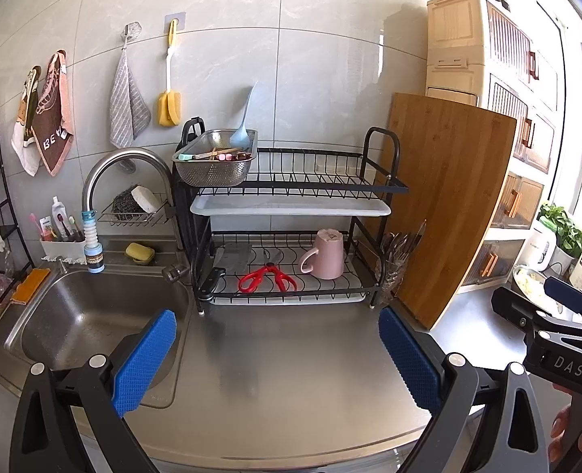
**Question:** I'm trying to tell which is farther from the camera, the point at (166, 129) or the point at (348, 203).
**Answer:** the point at (166, 129)

**Question:** Tell me the distance from the viewpoint to the point at (158, 113).
**Answer:** 469 mm

**Question:** From where this photo was taken, how far away is the point at (292, 445)?
**Answer:** 284 mm

**Question:** Tell me the distance from the camera to the point at (242, 83).
**Answer:** 496 mm

**Question:** At what distance from the camera does the point at (317, 51) appear?
**Answer:** 470 mm

